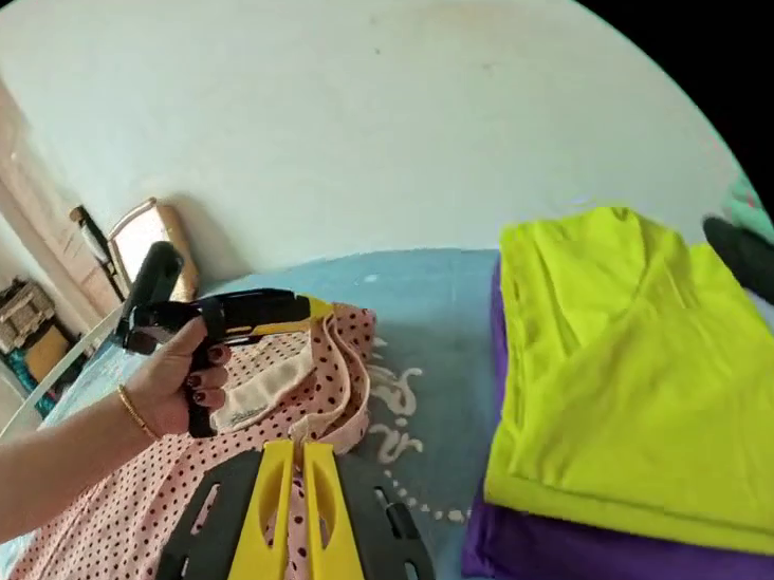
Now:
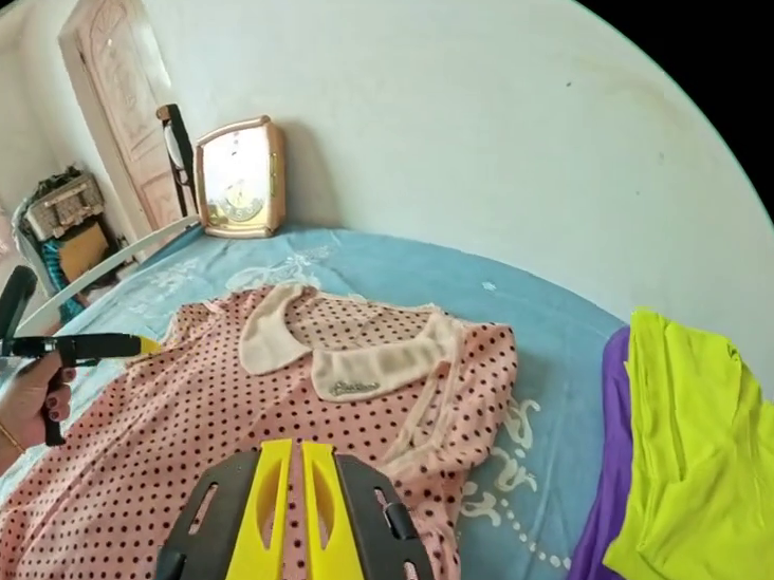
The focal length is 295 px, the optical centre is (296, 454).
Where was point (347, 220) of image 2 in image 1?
[250, 266]
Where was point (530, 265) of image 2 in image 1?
[413, 243]
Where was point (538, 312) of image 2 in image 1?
[421, 282]
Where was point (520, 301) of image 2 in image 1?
[403, 280]
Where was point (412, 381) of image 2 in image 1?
[292, 391]
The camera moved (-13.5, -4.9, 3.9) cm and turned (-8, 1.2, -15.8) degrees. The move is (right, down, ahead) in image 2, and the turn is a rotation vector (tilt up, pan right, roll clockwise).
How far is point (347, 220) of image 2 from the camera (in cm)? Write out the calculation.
Match in image 1: (250, 266)
Lens distortion: too large to triangulate
Depth ~ 73.5 cm
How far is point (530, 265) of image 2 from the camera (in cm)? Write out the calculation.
Match in image 1: (413, 243)
Lens distortion: too large to triangulate
Depth ~ 47.5 cm
